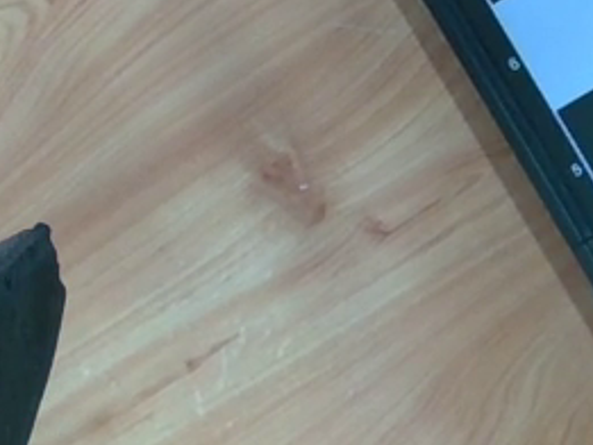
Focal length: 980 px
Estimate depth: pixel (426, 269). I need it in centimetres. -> 31.2
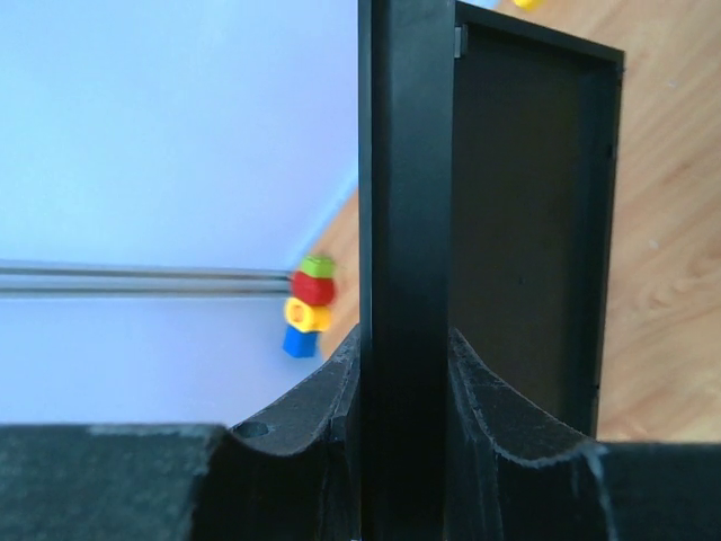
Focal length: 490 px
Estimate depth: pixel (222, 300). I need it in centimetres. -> 70.0
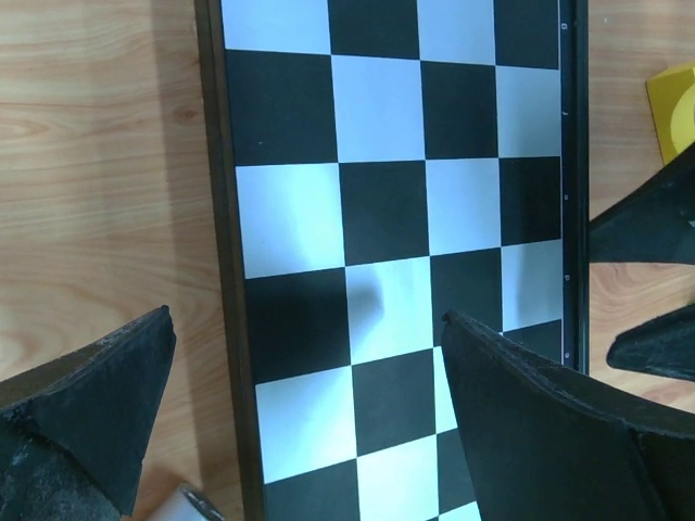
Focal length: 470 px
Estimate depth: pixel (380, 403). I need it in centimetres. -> 17.5
